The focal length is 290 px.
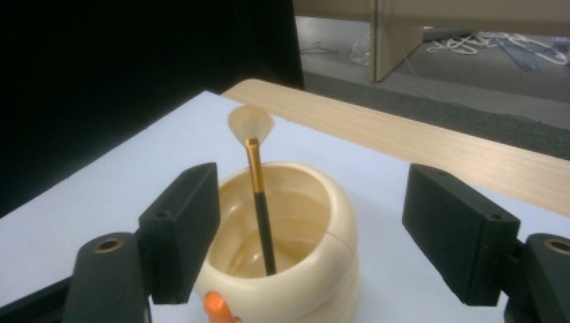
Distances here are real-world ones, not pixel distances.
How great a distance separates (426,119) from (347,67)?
0.72 m

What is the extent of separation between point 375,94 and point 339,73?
35.6 centimetres

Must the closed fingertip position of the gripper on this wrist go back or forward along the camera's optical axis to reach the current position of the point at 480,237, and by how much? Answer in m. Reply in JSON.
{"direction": "back", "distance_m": 0.045}

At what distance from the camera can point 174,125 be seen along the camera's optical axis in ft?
1.47

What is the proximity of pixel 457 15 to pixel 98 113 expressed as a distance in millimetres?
1507

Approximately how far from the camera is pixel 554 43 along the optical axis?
70.00 inches

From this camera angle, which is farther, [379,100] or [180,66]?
[379,100]

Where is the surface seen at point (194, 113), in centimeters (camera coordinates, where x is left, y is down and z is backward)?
(14.3, -7.6, -46.5)

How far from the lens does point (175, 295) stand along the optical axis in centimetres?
7.1

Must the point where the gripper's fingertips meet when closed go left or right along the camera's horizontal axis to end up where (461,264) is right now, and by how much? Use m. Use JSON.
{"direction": "right", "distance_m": 0.036}

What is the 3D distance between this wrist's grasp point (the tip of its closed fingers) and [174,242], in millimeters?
58

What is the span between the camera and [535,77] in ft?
5.15

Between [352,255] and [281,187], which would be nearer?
[352,255]

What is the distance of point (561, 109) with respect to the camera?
1.36 m

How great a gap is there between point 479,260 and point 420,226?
24mm

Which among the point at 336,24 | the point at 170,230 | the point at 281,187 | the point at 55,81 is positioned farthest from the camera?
the point at 336,24

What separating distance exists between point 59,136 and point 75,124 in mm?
41

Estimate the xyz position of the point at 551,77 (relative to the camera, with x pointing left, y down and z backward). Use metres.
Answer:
(-1.424, -0.446, -1.547)

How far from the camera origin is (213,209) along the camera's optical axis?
0.304ft

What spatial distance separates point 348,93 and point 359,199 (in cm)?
156.5

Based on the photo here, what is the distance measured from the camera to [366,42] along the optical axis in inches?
83.16

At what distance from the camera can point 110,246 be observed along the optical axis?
0.06 meters

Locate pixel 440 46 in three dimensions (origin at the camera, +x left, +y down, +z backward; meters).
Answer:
(-1.064, -0.783, -1.981)

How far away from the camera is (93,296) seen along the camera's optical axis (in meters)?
0.05

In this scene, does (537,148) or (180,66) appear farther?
(537,148)

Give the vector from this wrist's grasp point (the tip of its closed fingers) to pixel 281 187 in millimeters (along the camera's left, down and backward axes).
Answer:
(11, 12, -94)

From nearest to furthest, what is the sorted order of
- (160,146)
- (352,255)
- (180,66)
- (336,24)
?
(352,255), (160,146), (180,66), (336,24)
